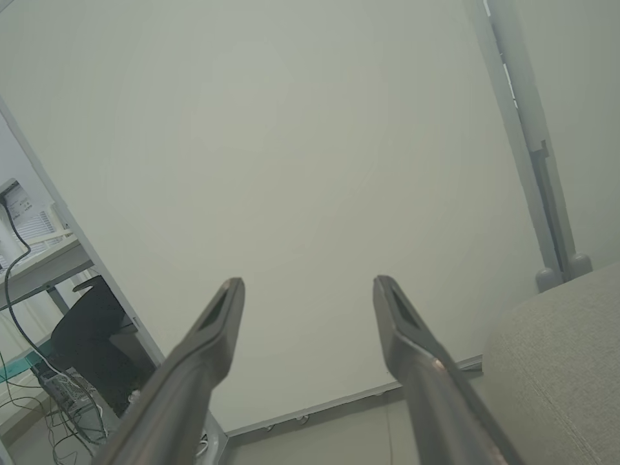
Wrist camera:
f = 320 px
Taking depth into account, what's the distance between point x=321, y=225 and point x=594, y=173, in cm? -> Roughly 55.5 centimeters in a straight line.
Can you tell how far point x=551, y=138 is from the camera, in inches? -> 24.4 inches.
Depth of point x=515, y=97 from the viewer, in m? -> I'd say 0.615 meters.
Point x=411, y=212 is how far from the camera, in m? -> Roughly 0.680 meters from the viewpoint.
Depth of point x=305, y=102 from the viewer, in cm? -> Close to 63.7 centimeters.
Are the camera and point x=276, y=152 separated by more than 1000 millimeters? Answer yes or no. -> No
